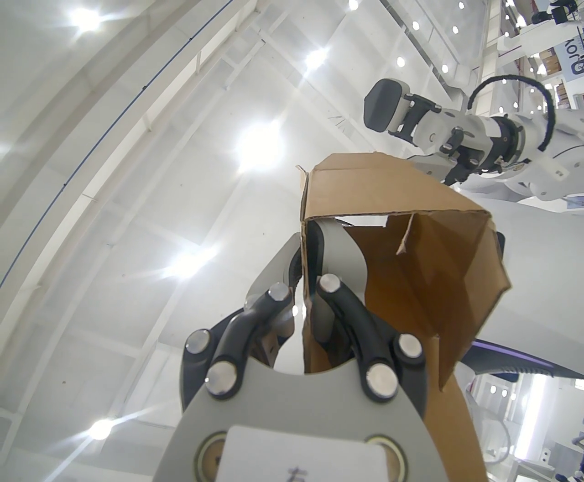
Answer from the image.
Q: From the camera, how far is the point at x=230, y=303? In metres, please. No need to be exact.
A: 3.41
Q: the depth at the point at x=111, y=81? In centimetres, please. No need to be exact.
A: 247
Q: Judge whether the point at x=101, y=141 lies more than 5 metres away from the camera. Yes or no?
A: No
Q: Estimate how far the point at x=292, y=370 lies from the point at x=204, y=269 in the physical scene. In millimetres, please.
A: 2368
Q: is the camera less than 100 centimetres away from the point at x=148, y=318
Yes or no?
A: No
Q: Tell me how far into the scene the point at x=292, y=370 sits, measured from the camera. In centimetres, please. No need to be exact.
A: 374
